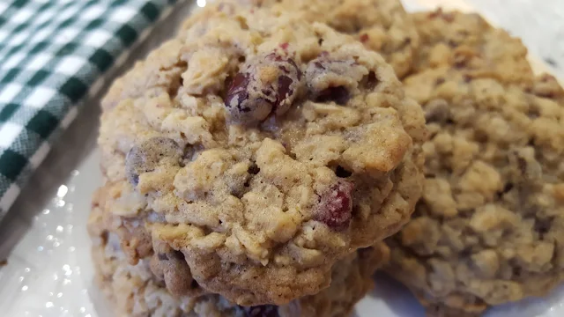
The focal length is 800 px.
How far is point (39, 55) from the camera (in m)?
0.229
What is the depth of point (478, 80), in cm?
20.0
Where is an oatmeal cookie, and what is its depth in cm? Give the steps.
Location: (470, 47)
Edges: (417, 29), (531, 70)
Size in pixels = sqrt((531 - 417)**2 + (70 - 29)**2) = 121 px
True size ~ 3.3 cm
Distance from the camera = focal length * true size / size in pixels = 800 * 3.3 / 121 = 21.8 cm
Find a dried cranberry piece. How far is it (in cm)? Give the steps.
Location: (263, 88)
Edges: (230, 113), (296, 64)
Size in pixels = sqrt((296 - 230)**2 + (113 - 64)**2) = 82 px
True size ~ 1.7 cm
Distance from the camera = focal length * true size / size in pixels = 800 * 1.7 / 82 = 16.6 cm
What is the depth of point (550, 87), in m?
0.200
